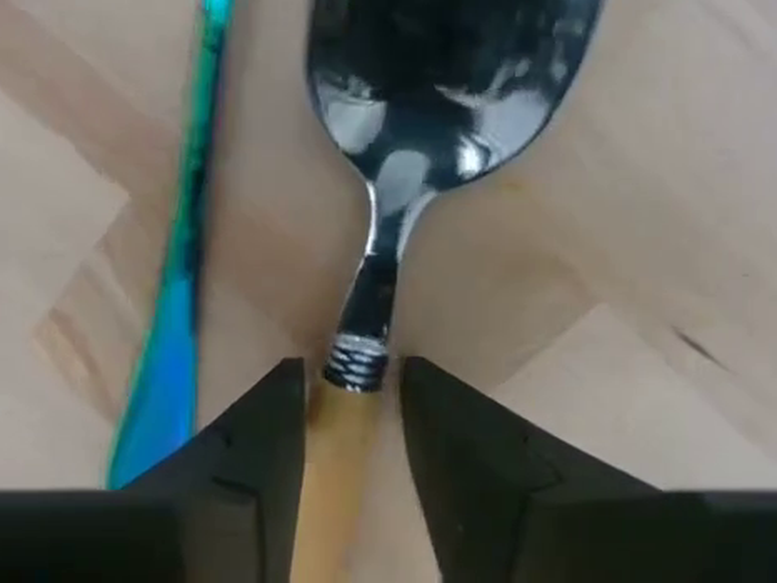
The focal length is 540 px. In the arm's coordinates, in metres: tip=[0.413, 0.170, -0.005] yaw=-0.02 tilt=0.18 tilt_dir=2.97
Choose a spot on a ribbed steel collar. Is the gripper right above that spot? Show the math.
Ribbed steel collar: pixel (355, 365)
Spot straight below the gripper: (363, 377)
Gap right in the image ≈ -0.001 m
Gap up in the image ≈ 0.004 m
Image right, in the arm's axes = (cos(yaw), sin(yaw)) = (cos(-0.02), sin(-0.02)) = (1.000, -0.020)
Image up, in the arm's axes = (-sin(yaw), cos(yaw)) = (0.020, 1.000)
Move = gap right · image right + gap up · image up = -0.001 · (1.000, -0.020) + 0.004 · (0.020, 1.000) = (-0.001, 0.004) m
New position = tip + move = (0.413, 0.170) + (-0.001, 0.004) = (0.412, 0.174) m
Length of the move = √((-0.001)² + 0.004²) = 0.004 m
Lined up (within 0.02 m)? 0.004 < 0.02, so yes
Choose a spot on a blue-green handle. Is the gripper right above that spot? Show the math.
Blue-green handle: pixel (174, 300)
Spot straight below the gripper: (363, 377)
Gap right in the image ≈ -0.038 m
Gap up in the image ≈ 0.013 m
Image right, in the arm's axes = (cos(yaw), sin(yaw)) = (cos(-0.02), sin(-0.02)) = (1.000, -0.020)
Image up, in the arm's axes = (-sin(yaw), cos(yaw)) = (0.020, 1.000)
Move = gap right · image right + gap up · image up = -0.038 · (1.000, -0.020) + 0.013 · (0.020, 1.000) = (-0.038, 0.014) m
New position = tip + move = (0.413, 0.170) + (-0.038, 0.014) = (0.375, 0.184) m
Length of the move = √((-0.038)² + 0.014²) = 0.040 m
Lined up (within 0.02 m)? 0.040 ≥ 0.02, so no
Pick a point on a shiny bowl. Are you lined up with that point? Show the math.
Shiny bowl: pixel (451, 67)
Spot straight below the gripper: (363, 377)
Gap right in the image ≈ 0.012 m
Gap up in the image ≈ 0.057 m
Image right, in the arm's axes = (cos(yaw), sin(yaw)) = (cos(-0.02), sin(-0.02)) = (1.000, -0.020)
Image up, in the arm's axes = (-sin(yaw), cos(yaw)) = (0.020, 1.000)
Move = gap right · image right + gap up · image up = 0.012 · (1.000, -0.020) + 0.057 · (0.020, 1.000) = (0.013, 0.057) m
New position = tip + move = (0.413, 0.170) + (0.013, 0.057) = (0.426, 0.227) m
Length of the move = √(0.013² + 0.057²) = 0.058 m
Lined up (within 0.02 m)? 0.058 ≥ 0.02, so no
